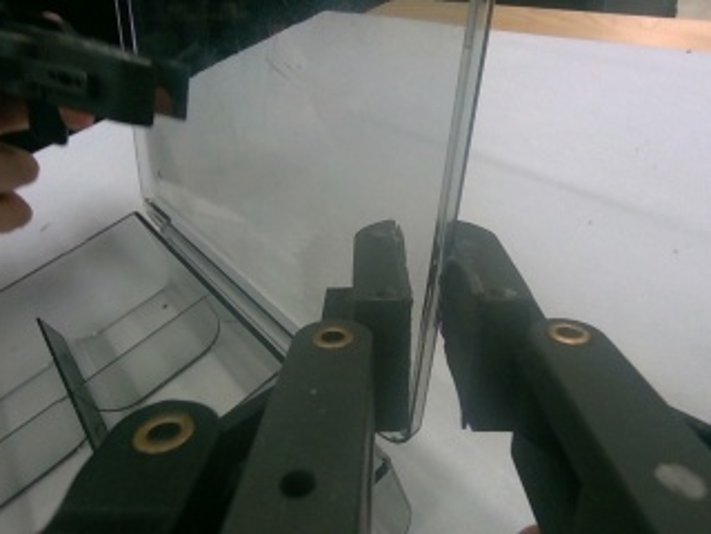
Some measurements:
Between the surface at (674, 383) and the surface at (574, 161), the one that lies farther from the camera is the surface at (574, 161).
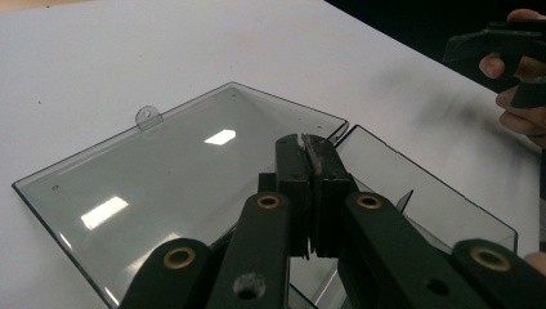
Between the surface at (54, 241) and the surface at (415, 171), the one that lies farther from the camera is the surface at (415, 171).
